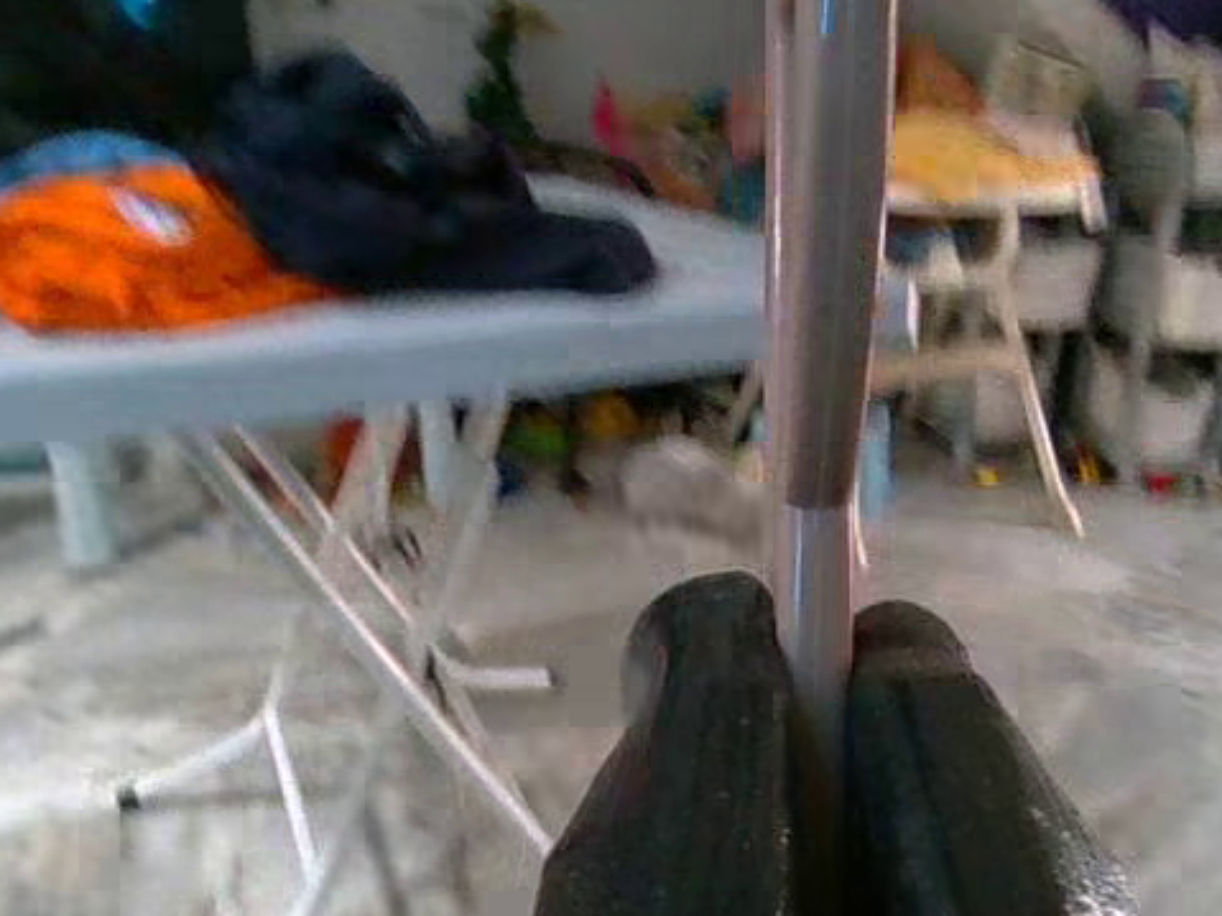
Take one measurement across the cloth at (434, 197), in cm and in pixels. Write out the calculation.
Actual size: about 12.0 cm
Endpoints: (379, 290), (469, 139)
Apparent size = sqrt((469 - 379)^2 + (290 - 139)^2) = 176 px
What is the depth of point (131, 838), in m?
1.271
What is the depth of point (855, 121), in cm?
7.1
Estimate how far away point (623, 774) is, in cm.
6.9
